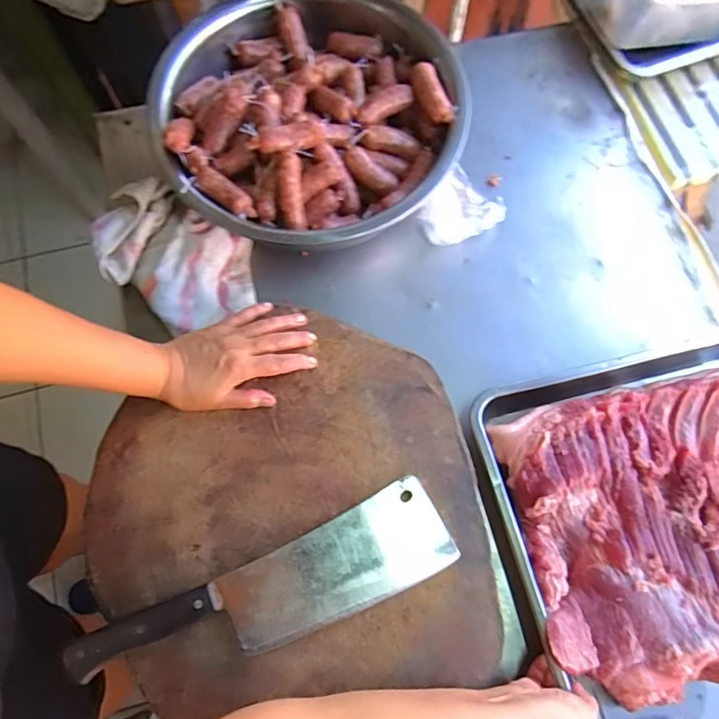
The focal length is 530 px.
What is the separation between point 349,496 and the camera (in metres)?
0.529

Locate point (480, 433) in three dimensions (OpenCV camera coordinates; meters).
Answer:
(0.138, 0.087, 0.606)

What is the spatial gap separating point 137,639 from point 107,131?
2.301ft

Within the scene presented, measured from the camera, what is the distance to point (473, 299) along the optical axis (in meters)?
0.718

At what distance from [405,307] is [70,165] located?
1.104m

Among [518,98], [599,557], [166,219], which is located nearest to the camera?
[599,557]

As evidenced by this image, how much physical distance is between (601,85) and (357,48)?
37.2cm

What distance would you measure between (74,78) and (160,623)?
4.249 feet

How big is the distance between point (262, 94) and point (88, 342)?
14.20 inches

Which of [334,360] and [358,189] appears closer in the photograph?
[334,360]

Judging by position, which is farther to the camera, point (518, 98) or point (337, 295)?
point (518, 98)

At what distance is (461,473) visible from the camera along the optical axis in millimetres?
539

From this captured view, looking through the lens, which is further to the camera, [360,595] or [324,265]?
[324,265]

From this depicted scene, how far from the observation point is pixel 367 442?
54.8 centimetres

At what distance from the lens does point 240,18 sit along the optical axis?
727 millimetres

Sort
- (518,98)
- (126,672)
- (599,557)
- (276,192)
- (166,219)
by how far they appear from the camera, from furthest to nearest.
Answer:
(518,98) → (166,219) → (276,192) → (599,557) → (126,672)

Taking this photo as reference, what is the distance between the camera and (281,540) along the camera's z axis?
1.682ft

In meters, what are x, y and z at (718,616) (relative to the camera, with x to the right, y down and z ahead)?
(0.365, 0.263, 0.524)

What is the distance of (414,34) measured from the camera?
756 millimetres

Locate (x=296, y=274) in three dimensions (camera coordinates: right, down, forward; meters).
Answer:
(-0.086, -0.111, 0.724)

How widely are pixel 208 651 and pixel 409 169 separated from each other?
1.897 feet

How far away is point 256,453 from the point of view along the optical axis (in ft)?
1.775

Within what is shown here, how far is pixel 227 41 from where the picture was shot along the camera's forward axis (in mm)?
728
